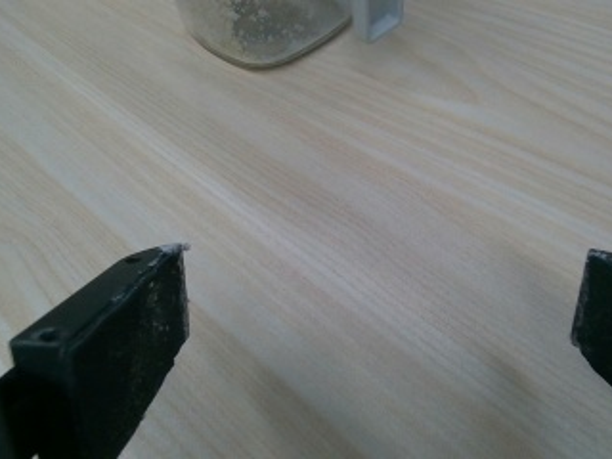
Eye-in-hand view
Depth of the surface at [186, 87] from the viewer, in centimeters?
18.5 centimeters.
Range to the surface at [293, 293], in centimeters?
12.7 centimeters.
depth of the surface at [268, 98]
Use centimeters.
17.7 centimeters.
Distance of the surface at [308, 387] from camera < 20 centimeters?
Yep.
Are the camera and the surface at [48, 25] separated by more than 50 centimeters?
Nope.
